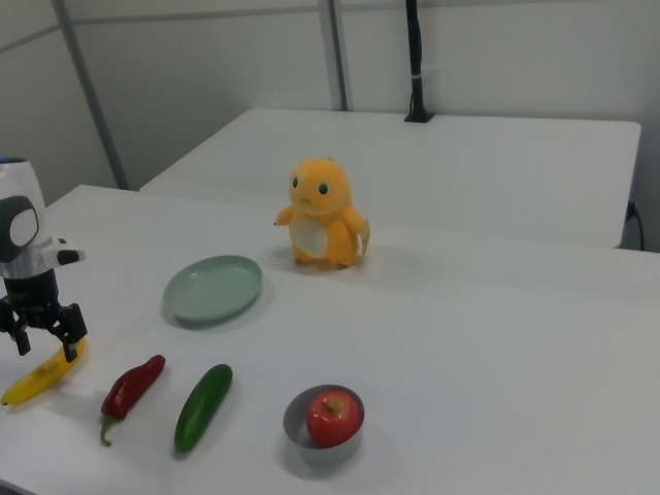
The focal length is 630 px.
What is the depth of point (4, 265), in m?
0.955
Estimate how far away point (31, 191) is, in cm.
93.5
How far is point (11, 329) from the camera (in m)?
1.059
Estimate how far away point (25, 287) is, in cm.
97.7
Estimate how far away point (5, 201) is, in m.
0.871
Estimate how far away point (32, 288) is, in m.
0.982
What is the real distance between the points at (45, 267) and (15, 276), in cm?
4.4
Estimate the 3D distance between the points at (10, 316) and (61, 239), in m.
0.171
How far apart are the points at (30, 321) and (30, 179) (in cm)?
24.9
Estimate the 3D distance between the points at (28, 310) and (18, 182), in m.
0.234
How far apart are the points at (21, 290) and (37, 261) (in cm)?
5.6
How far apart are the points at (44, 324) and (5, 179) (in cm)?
25.6
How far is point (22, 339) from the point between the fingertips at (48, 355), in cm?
5.2
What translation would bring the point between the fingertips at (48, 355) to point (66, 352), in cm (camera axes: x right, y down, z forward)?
4.2, -1.0, -2.9
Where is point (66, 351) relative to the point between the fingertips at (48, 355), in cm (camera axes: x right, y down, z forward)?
4.3, -1.2, -3.0
